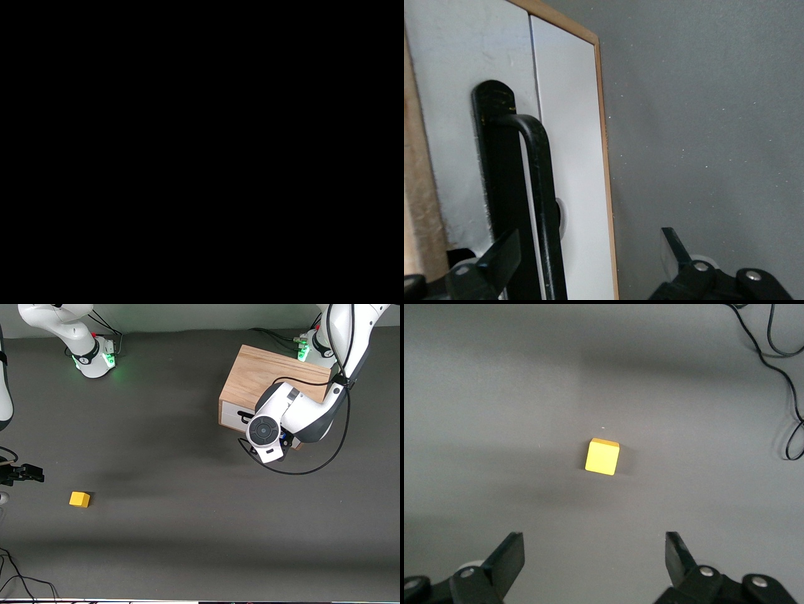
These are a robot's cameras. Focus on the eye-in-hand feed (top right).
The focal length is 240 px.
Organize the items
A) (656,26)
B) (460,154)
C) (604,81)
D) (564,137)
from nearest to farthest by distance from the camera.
(460,154)
(564,137)
(656,26)
(604,81)

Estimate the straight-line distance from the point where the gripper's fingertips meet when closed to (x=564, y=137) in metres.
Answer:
0.091

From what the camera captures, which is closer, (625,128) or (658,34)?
(658,34)

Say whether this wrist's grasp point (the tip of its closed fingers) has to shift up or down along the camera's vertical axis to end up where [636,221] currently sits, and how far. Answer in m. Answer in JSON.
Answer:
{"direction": "down", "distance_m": 0.022}

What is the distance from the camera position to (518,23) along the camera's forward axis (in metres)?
0.163

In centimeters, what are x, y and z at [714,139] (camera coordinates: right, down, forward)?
(11.0, -1.3, 24.5)

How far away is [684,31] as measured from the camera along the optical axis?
23.9 cm

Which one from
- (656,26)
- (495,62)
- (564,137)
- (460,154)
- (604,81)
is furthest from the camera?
(604,81)

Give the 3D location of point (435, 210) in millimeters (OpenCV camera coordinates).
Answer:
(-81, 27, 113)

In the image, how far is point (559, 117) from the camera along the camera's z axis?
20.4cm

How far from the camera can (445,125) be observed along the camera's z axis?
0.388ft

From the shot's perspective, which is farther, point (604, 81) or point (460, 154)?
point (604, 81)

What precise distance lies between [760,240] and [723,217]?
0.131ft

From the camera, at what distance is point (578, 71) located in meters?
0.236

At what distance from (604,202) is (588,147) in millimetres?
74

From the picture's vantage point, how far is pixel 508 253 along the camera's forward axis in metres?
0.135

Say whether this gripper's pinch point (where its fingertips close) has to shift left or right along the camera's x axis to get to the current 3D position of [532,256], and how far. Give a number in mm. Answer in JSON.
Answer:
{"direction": "left", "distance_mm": 40}

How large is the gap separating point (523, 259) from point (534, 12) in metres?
0.175

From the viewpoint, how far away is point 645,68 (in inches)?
10.29

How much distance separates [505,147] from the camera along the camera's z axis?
0.482ft

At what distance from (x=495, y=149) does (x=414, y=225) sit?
0.173 feet

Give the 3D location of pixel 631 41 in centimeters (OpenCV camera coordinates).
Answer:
(2.8, -12.1, 26.3)

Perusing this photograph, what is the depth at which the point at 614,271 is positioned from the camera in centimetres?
31.1

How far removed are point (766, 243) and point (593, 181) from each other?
0.185 m

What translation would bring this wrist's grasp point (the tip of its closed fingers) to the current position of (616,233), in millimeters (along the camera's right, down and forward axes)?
(24, 42, 146)

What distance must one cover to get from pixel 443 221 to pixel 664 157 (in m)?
0.211

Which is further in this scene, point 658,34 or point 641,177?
point 641,177
